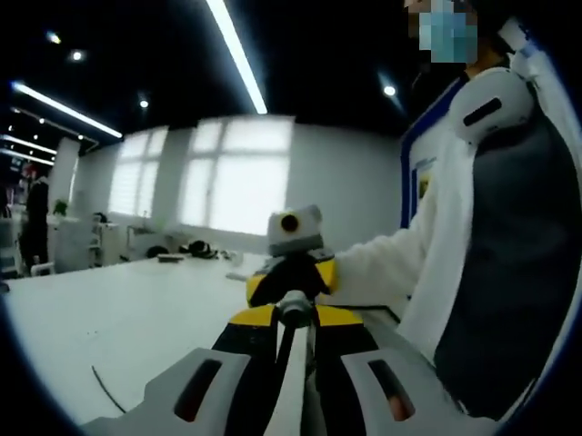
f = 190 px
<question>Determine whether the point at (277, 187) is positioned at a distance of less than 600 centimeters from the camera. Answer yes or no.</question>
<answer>yes</answer>
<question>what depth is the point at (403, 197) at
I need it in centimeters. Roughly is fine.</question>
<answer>About 231 centimeters from the camera.</answer>
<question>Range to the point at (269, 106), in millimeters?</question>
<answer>Estimated at 2550 millimeters.</answer>
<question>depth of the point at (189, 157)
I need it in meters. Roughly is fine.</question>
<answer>I'd say 2.64 meters.</answer>
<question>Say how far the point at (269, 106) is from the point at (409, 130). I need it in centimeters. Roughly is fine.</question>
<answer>Around 206 centimeters.</answer>
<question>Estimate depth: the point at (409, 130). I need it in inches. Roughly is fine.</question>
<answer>81 inches or so.</answer>
